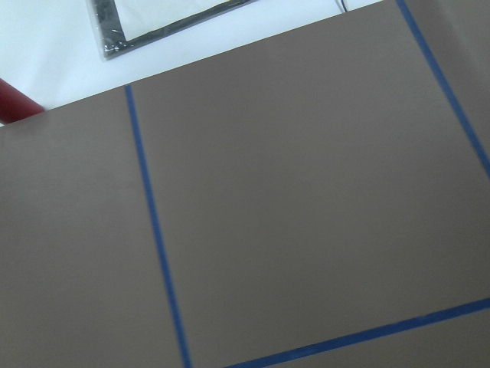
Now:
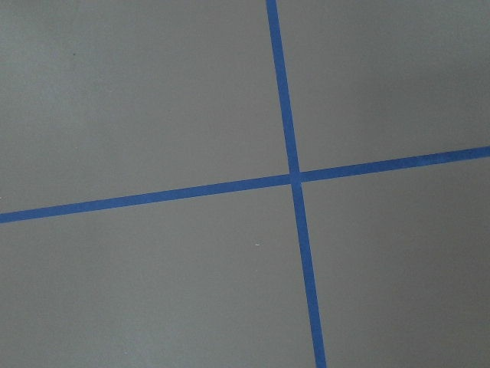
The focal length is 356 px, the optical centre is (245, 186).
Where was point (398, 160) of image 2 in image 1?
[268, 356]
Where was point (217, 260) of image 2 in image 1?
out of view
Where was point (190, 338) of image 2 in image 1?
out of view
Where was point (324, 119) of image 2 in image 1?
[204, 325]
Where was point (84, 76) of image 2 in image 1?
[17, 303]
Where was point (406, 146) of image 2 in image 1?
[273, 342]
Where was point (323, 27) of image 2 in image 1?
[198, 247]
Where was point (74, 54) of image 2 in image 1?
[10, 286]
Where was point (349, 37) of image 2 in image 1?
[218, 253]
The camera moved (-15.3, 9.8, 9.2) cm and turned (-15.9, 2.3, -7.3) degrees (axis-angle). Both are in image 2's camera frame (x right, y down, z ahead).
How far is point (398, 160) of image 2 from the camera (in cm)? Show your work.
Same point in image 1: (268, 356)
Lens distortion: small
With the camera's turn undone = (268, 356) rotated by (15.9, -2.3, 7.3) degrees = (238, 247)
Disparity in x = 238 - 398 = -160 px
Pixels from centre = 238 - 245 = -7 px
Depth = (focal length * move right - pixels from centre * move ahead) / disparity = (356 * (-15.3) - (-7) * 9.2) / (-160) = (-5446.8 - (-64.4)) / (-160) = -5382.4 / (-160) = 33.6 cm
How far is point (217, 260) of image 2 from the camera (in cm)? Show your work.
Same point in image 1: out of view, so can't triangulate
Depth by eye ~ 35.5 cm
